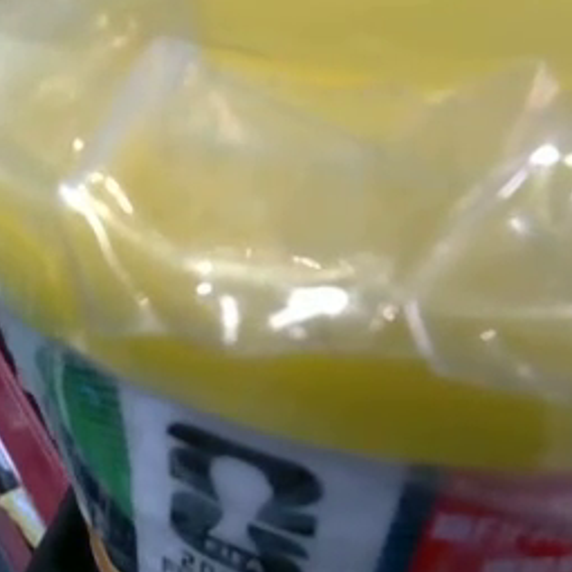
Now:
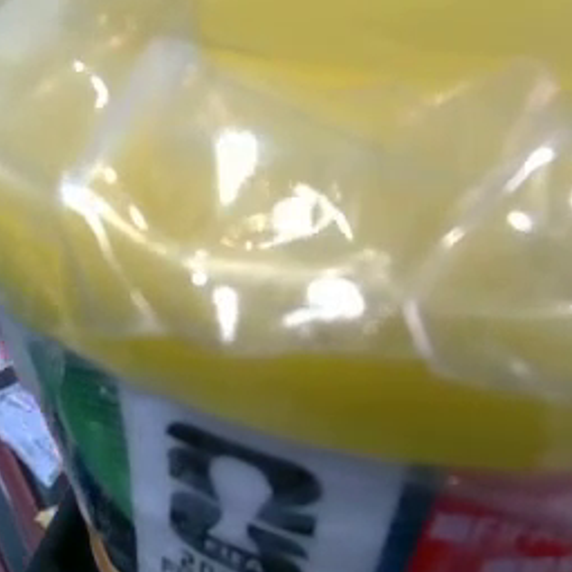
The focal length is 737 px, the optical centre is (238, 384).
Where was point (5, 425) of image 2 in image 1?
out of view
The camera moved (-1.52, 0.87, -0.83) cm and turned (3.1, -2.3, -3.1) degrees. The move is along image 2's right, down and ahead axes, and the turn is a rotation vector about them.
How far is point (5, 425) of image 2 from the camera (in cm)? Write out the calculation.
In image 1: out of view, so can't triangulate
Depth ≈ 79.2 cm
